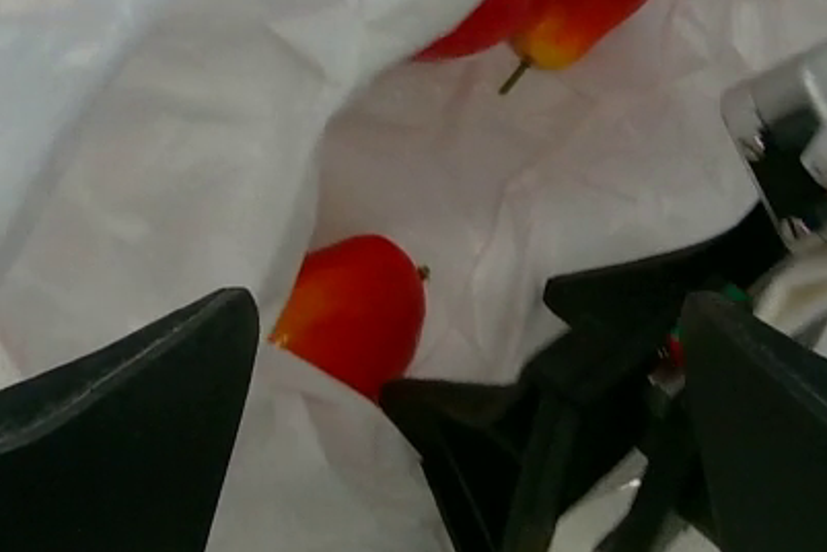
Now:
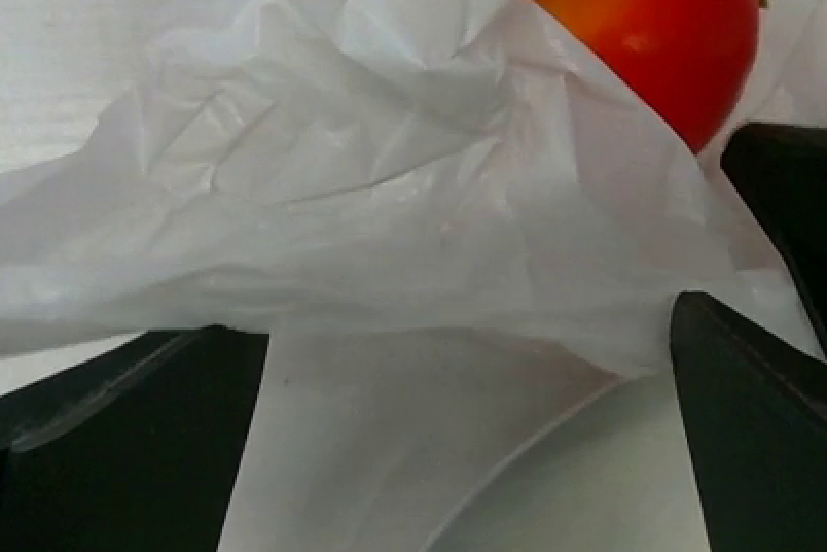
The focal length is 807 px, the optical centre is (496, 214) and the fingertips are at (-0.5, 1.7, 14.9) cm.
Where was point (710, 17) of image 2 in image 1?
[387, 296]
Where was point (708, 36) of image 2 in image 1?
[387, 309]
